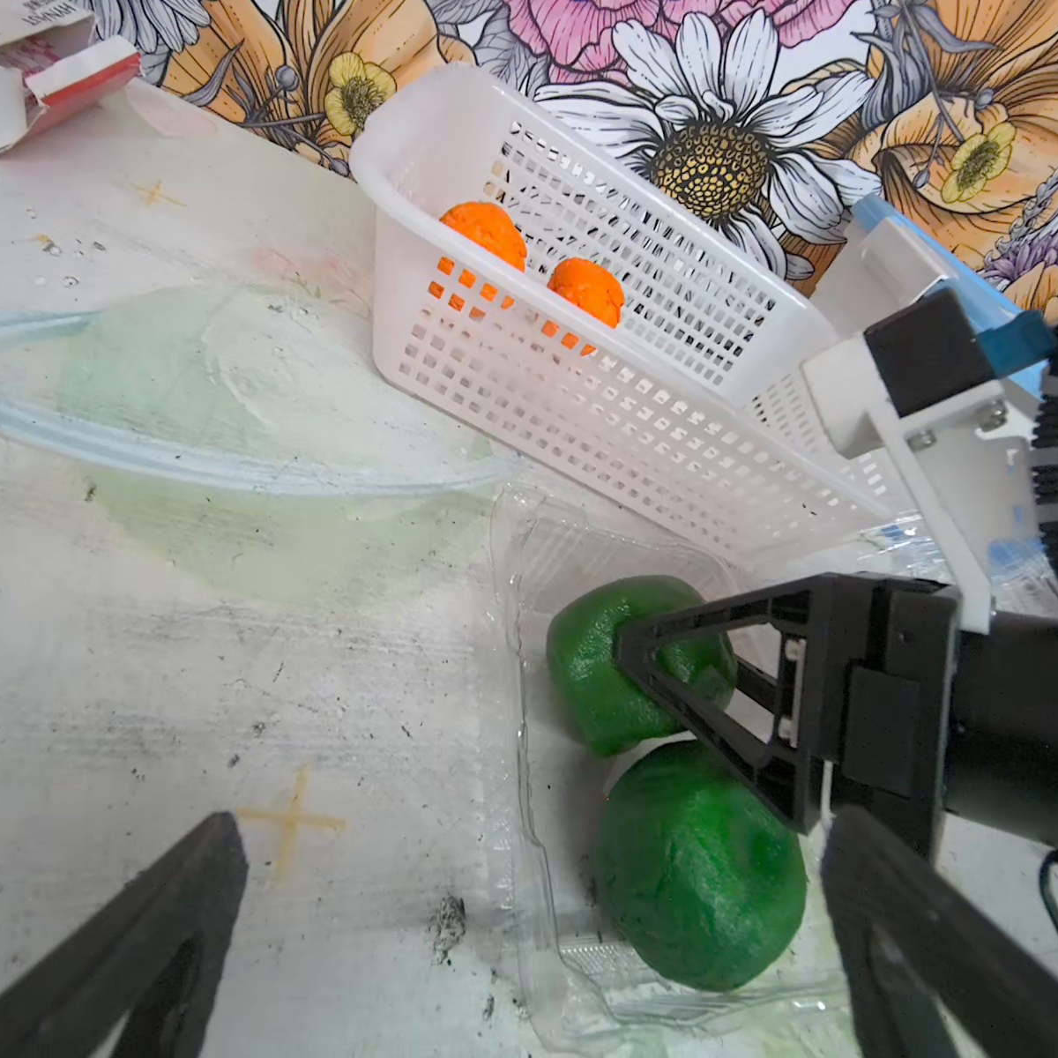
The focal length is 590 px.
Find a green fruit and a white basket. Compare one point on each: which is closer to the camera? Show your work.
Green fruit: pixel (698, 861), depth ≈ 18.3 cm
White basket: pixel (628, 416), depth ≈ 29.9 cm
Comparison: 18.3 < 29.9
Closer: green fruit
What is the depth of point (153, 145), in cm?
35.1
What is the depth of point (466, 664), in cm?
24.8
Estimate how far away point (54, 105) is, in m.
0.277
